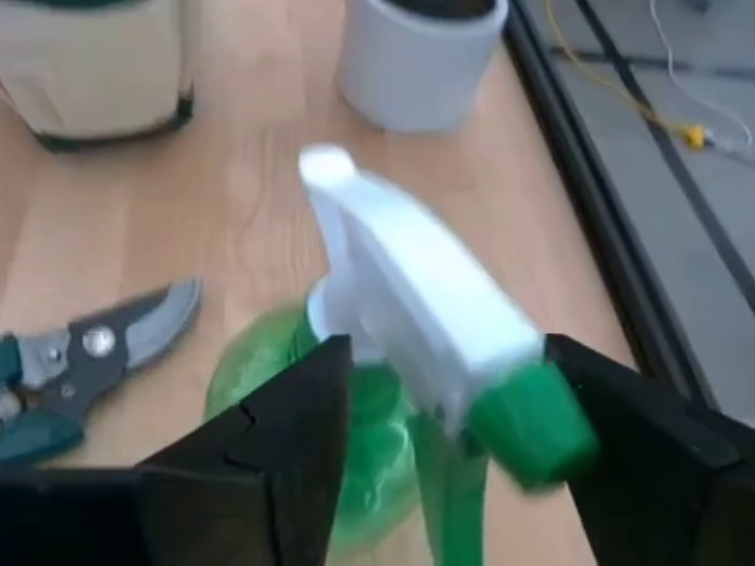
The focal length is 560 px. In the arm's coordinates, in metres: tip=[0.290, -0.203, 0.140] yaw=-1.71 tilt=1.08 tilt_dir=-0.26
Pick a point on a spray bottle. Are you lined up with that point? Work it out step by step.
Spray bottle: pixel (413, 284)
Spot straight below the gripper: (442, 357)
Offset right in the picture: about -0.012 m
Offset up in the picture: about -0.001 m
Picture right, in the arm's axes = (cos(yaw), sin(yaw)) = (cos(-1.71), sin(-1.71)) = (-0.139, -0.990)
Picture up, in the arm's axes = (-sin(yaw), cos(yaw)) = (0.990, -0.139)
Move = offset right * picture right + offset up * picture up = -0.012 * (-0.139, -0.990) + (-0.001) * (0.990, -0.139) = (0.001, 0.012) m
New position = tip + move = (0.290, -0.203) + (0.001, 0.012) = (0.291, -0.191) m
Distance to move = sqrt(0.001^2 + 0.012^2) = 0.012 m
Lined up (within 0.02 m)? 0.012 < 0.02, so yes
